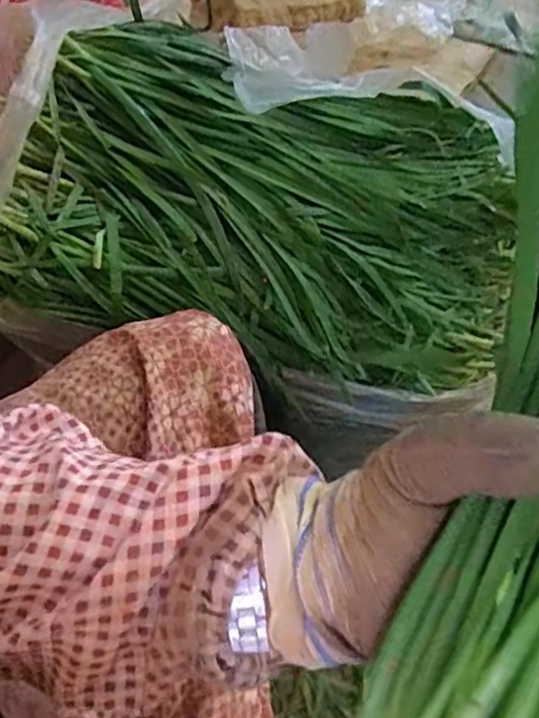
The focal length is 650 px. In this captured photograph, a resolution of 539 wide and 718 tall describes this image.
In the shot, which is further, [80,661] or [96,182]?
[96,182]

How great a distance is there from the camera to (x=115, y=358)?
1.546 ft

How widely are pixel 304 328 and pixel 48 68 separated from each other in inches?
11.58

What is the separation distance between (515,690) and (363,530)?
0.064 meters

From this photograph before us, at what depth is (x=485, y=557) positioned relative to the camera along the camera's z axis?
205mm

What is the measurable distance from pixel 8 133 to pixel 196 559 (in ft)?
1.178

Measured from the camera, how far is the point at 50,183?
52.4cm

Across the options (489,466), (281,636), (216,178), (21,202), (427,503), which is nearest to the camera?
(489,466)

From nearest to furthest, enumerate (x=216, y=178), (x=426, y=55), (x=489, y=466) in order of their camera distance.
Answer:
(x=489, y=466) → (x=216, y=178) → (x=426, y=55)

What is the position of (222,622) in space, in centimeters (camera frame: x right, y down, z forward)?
(-1.8, 9.6, 24.9)

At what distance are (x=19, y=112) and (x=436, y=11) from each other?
1368 mm

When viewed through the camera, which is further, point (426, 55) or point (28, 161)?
point (426, 55)

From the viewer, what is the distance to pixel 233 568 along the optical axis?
0.814 ft

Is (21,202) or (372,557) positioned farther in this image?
(21,202)

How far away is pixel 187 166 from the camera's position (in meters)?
0.546

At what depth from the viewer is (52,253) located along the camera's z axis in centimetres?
51.1

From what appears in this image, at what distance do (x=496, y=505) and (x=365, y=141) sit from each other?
1.606 feet

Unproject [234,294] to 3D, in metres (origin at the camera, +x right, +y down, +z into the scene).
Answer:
(-0.031, -0.057, 0.567)

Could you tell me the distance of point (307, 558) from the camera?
0.246 m

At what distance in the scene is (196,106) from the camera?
558 millimetres

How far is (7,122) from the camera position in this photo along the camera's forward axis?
45.5 cm

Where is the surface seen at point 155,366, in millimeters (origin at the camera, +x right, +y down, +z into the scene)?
(-82, 5, 467)

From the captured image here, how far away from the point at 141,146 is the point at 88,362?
19.5 cm
